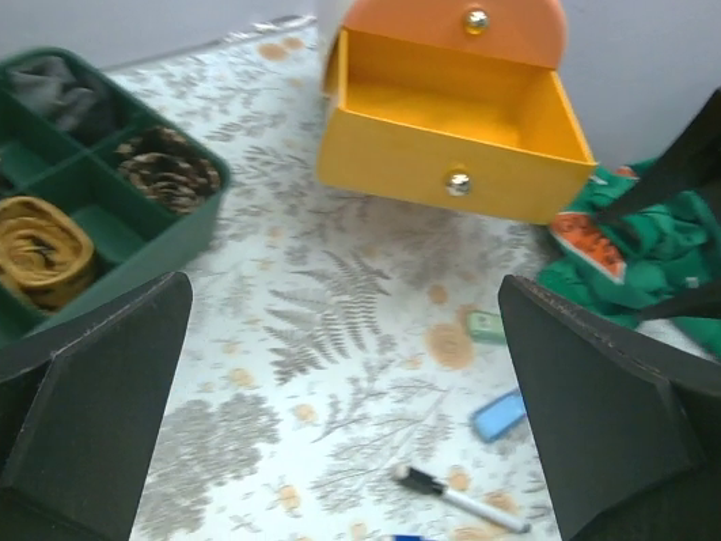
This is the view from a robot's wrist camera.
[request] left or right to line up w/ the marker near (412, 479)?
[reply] The marker near (412, 479)? right.
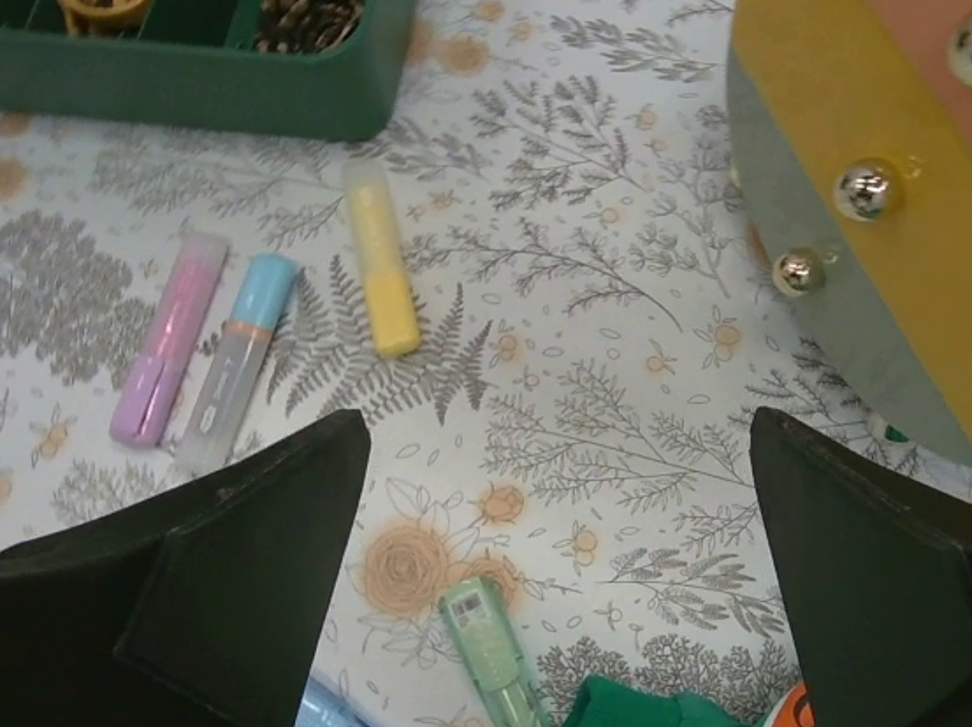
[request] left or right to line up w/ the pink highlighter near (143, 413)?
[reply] The pink highlighter near (143, 413)? left.
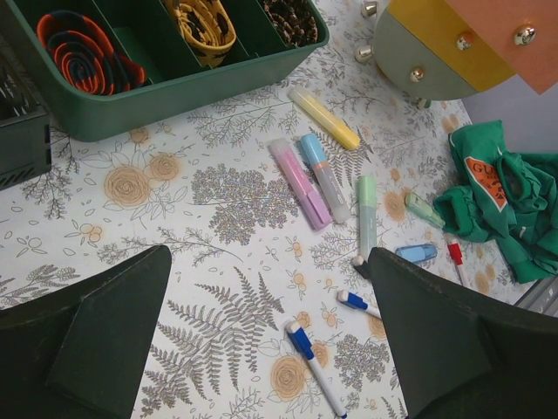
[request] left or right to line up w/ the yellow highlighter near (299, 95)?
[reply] The yellow highlighter near (299, 95)? right.
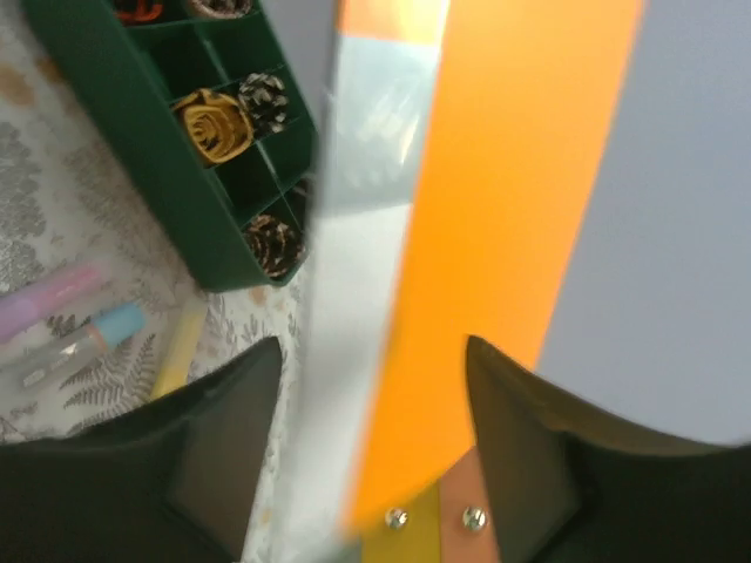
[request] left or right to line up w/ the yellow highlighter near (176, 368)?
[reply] The yellow highlighter near (176, 368)? left.
